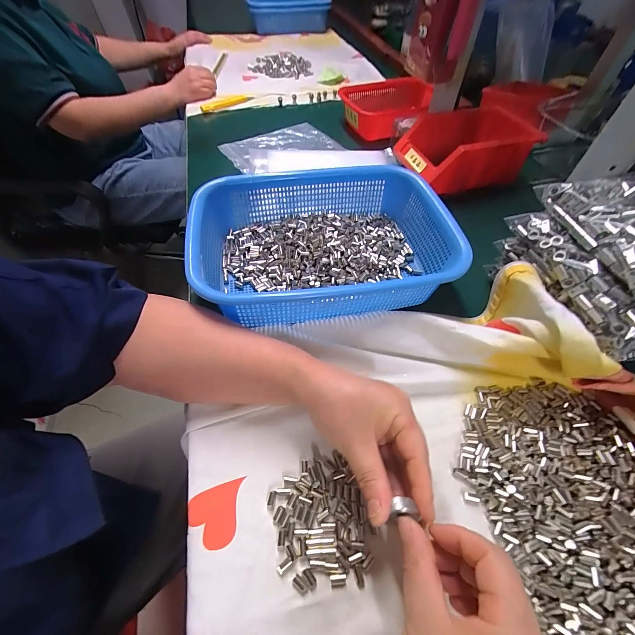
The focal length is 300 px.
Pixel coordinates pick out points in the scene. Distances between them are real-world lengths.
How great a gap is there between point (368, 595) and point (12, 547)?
0.720 ft

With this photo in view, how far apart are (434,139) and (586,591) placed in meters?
0.573

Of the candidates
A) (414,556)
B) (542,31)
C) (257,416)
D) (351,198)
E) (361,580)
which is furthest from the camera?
(542,31)

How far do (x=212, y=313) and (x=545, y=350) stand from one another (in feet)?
0.981

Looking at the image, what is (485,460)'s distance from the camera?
25.3cm

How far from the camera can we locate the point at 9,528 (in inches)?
6.60

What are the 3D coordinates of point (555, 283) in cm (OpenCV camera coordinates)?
(23.0, -3.3, 28.7)

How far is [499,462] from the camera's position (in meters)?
0.251

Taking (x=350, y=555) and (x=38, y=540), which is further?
(x=350, y=555)

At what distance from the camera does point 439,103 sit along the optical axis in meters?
0.486

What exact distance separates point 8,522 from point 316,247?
0.342 metres

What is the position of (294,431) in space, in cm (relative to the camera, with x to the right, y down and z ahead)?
(-2.1, 10.3, 26.8)

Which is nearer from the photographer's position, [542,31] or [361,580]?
[361,580]

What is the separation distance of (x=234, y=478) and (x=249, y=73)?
1.049m

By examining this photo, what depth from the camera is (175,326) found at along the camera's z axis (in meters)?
0.250

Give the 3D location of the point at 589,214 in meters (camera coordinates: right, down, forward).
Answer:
(0.238, -0.090, 0.260)

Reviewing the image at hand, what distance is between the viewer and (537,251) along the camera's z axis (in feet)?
0.967

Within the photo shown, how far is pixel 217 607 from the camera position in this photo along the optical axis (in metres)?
0.199

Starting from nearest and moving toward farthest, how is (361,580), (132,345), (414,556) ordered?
(414,556)
(361,580)
(132,345)

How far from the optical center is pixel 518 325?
0.882ft

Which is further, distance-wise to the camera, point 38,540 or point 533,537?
point 533,537

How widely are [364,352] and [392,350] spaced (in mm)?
31

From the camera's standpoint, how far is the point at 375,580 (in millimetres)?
211
